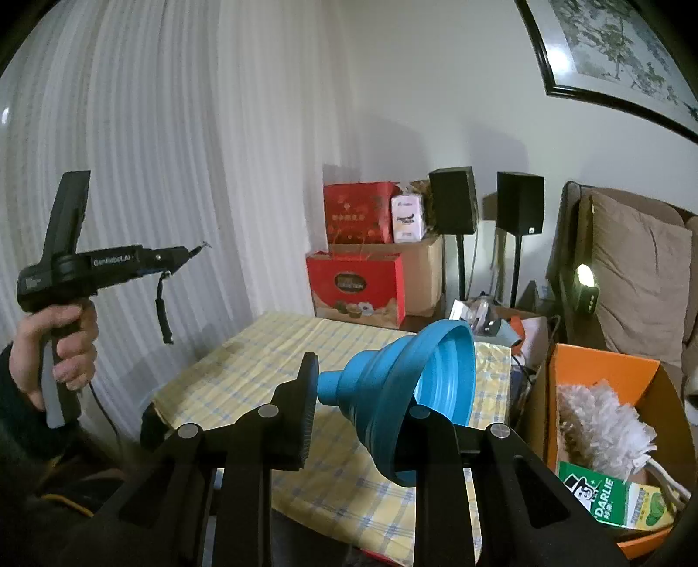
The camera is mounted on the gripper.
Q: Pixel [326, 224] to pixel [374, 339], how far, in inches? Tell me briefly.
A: A straight line from pixel [326, 224] to pixel [374, 339] would be 21.0 inches long.
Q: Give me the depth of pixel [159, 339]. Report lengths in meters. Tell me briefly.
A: The distance from the camera to pixel [159, 339] is 0.610 meters.
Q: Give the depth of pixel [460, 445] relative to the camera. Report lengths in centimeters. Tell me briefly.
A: Along the camera's viewing axis, pixel [460, 445] is 6.6 centimeters out.
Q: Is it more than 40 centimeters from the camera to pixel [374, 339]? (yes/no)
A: yes
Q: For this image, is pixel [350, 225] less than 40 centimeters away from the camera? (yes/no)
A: no
